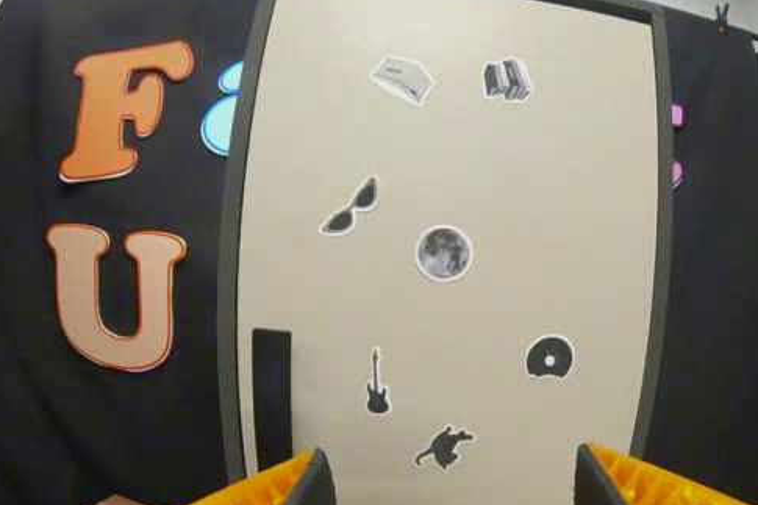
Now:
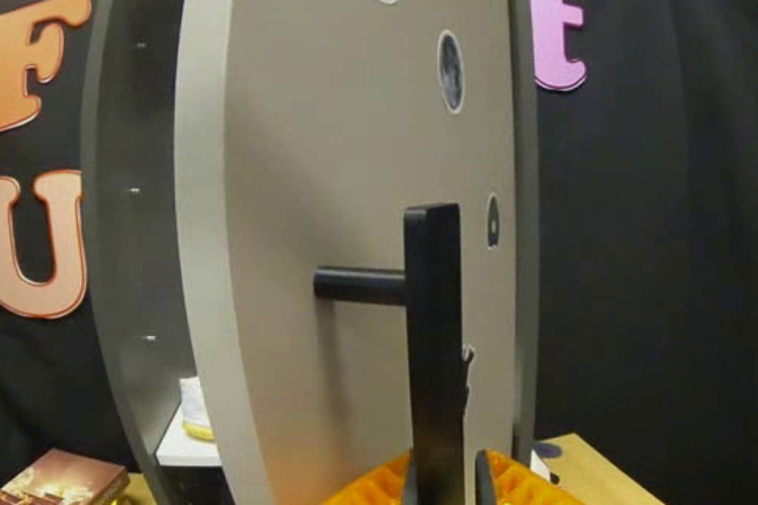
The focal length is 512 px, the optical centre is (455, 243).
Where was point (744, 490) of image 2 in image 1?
out of view
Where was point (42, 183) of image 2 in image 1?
[135, 241]
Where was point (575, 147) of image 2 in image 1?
hidden
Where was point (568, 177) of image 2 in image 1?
hidden
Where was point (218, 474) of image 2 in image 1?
out of view
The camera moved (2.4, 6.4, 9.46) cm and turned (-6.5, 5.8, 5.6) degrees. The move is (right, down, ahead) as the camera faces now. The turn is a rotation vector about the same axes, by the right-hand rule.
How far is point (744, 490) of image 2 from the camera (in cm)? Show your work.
Match in image 1: out of view, so can't triangulate
Estimated depth ≈ 92.5 cm
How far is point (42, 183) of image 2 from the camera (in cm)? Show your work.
Match in image 1: (135, 241)
Lens distortion: too large to triangulate
Estimated depth ≈ 65.0 cm
